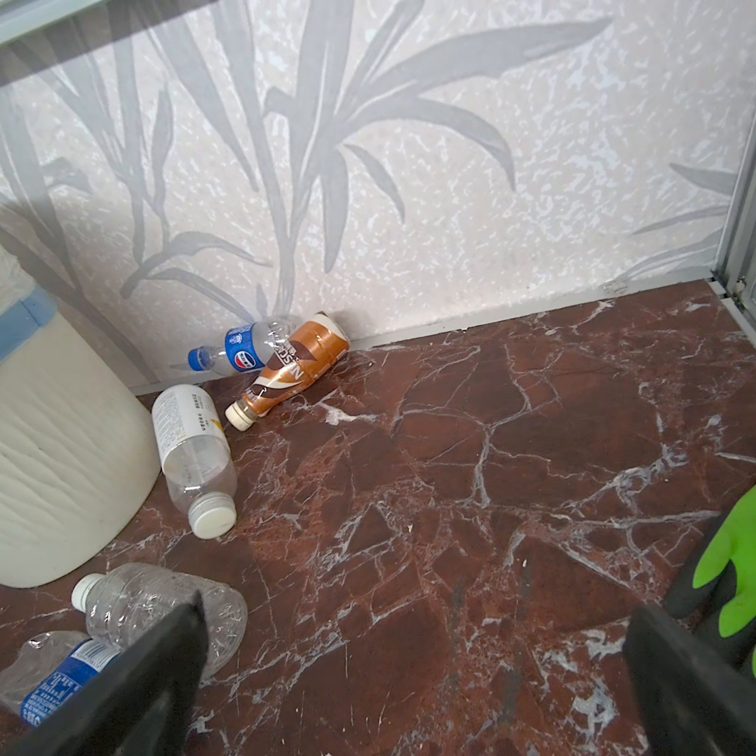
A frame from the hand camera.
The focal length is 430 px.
If the labelled bottle at <193, 447> is pushed straight away from the white-labelled bottle at <58, 663>, which way does the labelled bottle at <193, 447> slide in the image, right or left? right
If the robot visits the white-labelled bottle at <58, 663> first and then the labelled bottle at <193, 447>, which way does it travel between them, left or right? right
If you pan a magnifier downward starting at the photo's top edge, which of the labelled bottle at <193, 447> or the white-labelled bottle at <58, 663> does it pass over first? the labelled bottle
